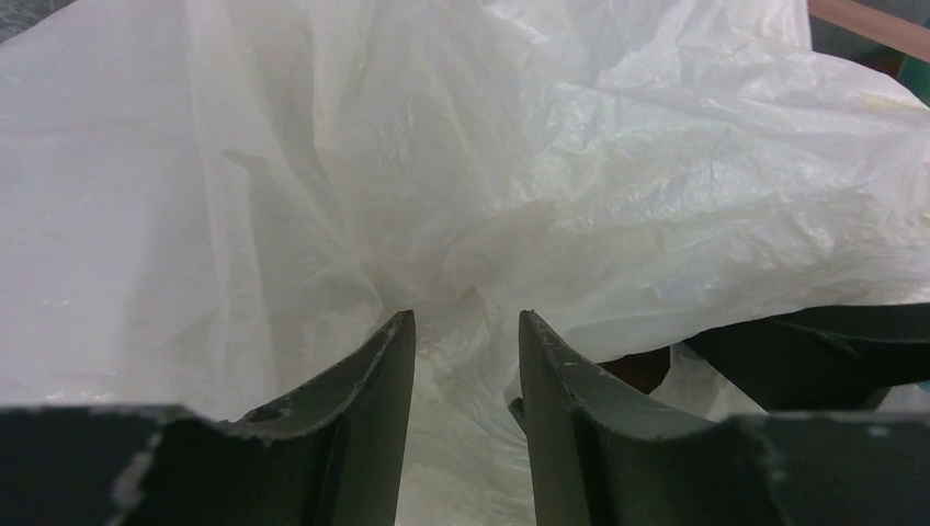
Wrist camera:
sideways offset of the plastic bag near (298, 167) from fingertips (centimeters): left: 6.1
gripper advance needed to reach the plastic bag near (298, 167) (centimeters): 5.7
